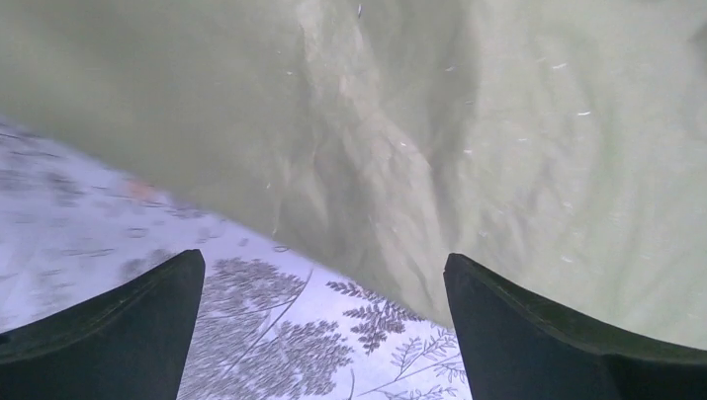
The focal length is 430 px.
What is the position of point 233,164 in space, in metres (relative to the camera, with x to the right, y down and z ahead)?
(-0.054, -0.016, 0.190)

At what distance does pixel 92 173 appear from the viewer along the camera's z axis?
7.21 inches

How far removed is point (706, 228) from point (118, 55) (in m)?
0.306

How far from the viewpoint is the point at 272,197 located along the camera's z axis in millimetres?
199

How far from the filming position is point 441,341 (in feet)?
0.806

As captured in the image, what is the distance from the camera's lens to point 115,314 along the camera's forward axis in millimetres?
86

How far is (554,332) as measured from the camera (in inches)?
3.24

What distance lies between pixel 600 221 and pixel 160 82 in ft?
0.740

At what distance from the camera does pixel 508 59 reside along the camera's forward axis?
0.622 ft

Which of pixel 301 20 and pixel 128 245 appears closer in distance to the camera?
pixel 301 20

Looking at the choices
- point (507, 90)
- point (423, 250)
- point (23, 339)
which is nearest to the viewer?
point (23, 339)

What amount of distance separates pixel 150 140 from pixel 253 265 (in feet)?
0.250

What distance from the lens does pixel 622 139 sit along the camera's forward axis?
212mm

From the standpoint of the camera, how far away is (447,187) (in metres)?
0.209

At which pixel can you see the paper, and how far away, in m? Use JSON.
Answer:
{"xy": [465, 113], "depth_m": 0.196}

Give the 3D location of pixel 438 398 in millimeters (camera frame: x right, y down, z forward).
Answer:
(52, 123, 263)

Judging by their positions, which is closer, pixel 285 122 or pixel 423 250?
pixel 285 122

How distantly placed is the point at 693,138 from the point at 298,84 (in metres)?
0.196
